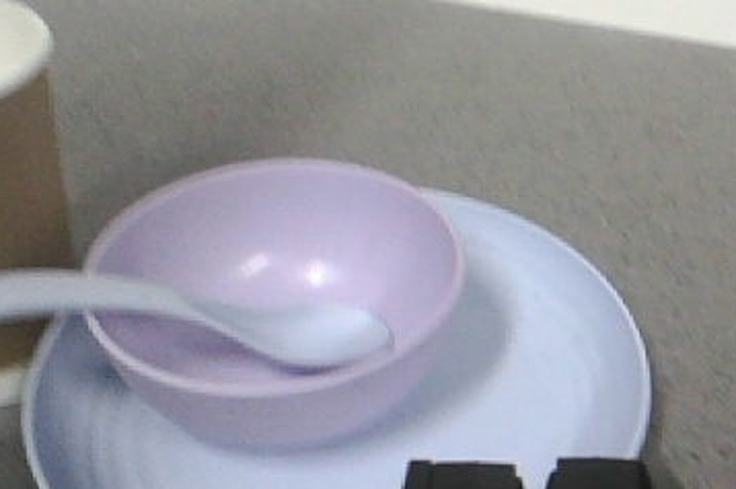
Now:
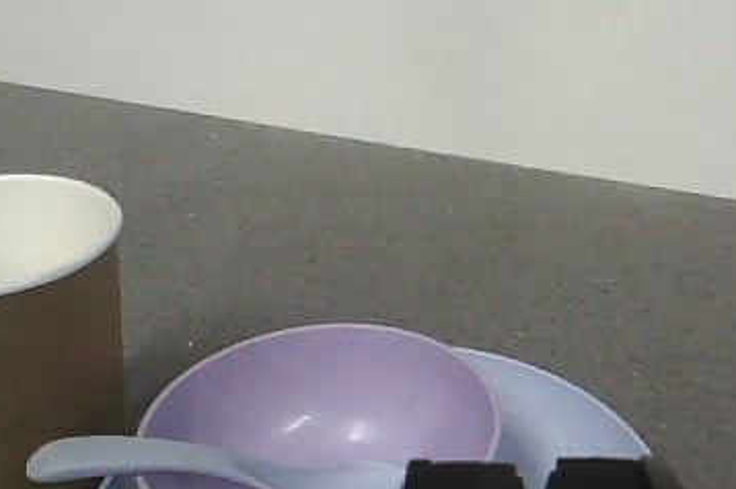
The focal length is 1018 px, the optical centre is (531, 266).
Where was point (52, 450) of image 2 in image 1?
out of view
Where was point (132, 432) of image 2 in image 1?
[78, 270]
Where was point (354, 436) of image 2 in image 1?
[315, 278]
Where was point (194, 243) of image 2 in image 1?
[139, 81]
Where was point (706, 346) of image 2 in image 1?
[676, 191]
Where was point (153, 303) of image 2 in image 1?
[98, 143]
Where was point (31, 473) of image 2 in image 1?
out of view
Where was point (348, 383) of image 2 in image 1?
[308, 225]
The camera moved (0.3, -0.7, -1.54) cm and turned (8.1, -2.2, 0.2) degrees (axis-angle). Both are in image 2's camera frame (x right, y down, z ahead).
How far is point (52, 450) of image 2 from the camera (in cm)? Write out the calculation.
In image 1: out of view, so can't triangulate
Depth by eye ≈ 33.7 cm
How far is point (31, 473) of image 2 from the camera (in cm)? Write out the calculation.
In image 1: out of view, so can't triangulate
Depth by eye ≈ 33.2 cm
